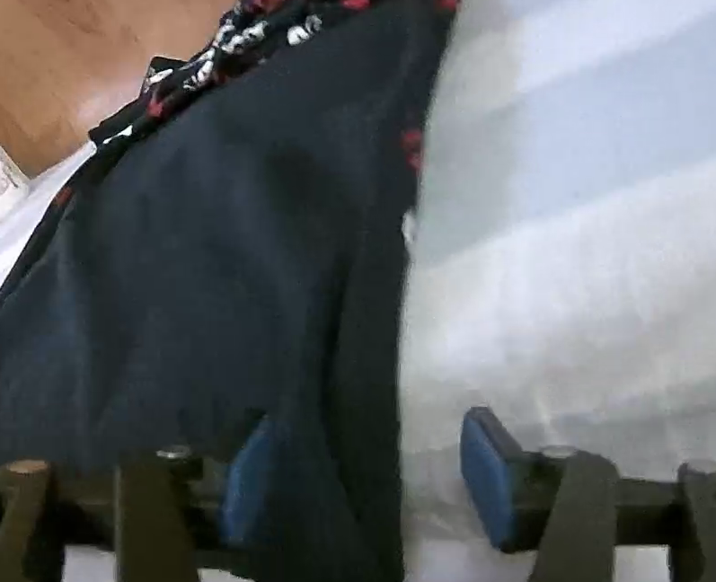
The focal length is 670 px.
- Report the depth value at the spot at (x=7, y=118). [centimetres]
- The camera sees the spot at (x=7, y=118) at a depth of 77.1 centimetres.
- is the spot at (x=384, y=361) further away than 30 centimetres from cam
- No.
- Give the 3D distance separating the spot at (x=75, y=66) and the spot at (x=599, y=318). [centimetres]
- The distance of the spot at (x=75, y=66) from the spot at (x=599, y=318) is about 72.8 centimetres.
